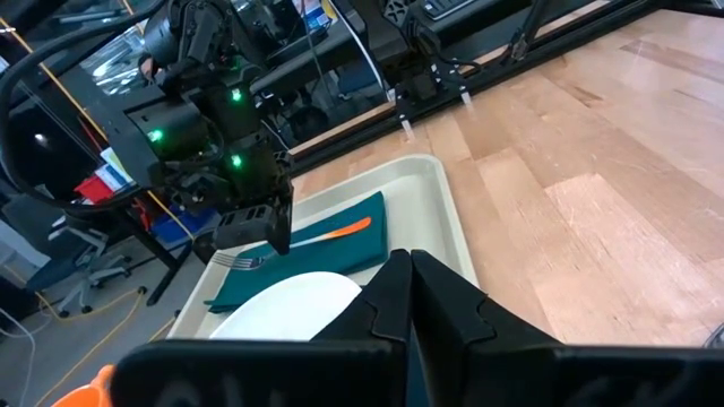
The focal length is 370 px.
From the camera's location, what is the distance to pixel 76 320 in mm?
2939

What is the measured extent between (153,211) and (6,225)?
1.243m

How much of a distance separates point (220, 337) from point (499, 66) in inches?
22.52

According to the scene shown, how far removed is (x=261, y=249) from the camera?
0.497 meters

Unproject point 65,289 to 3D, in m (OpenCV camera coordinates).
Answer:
(-2.774, 0.757, 3.349)

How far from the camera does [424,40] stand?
0.569 meters

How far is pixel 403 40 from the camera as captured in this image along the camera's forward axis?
1.819ft

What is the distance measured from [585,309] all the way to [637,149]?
0.186 metres

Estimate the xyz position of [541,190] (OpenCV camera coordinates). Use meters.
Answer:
(0.171, -0.017, 0.356)

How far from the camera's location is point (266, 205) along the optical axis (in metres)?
0.394

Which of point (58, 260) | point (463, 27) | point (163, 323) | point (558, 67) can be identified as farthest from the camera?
point (58, 260)

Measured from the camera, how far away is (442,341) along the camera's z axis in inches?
2.87

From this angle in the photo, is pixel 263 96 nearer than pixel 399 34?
No

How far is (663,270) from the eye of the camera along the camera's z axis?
24.2cm

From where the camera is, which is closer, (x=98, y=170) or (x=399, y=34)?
(x=399, y=34)

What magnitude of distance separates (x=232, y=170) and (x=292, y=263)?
0.133 meters

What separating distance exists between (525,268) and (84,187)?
245.5 centimetres

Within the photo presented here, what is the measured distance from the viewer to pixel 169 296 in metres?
2.507

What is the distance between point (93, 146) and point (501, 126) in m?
3.958

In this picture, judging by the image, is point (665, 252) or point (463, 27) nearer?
point (665, 252)

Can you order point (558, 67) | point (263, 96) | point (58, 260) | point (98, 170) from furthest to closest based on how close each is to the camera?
point (58, 260)
point (98, 170)
point (263, 96)
point (558, 67)

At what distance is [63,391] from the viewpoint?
7.057ft

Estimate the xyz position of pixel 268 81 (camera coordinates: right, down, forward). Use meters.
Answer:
(-0.251, -0.327, 0.947)
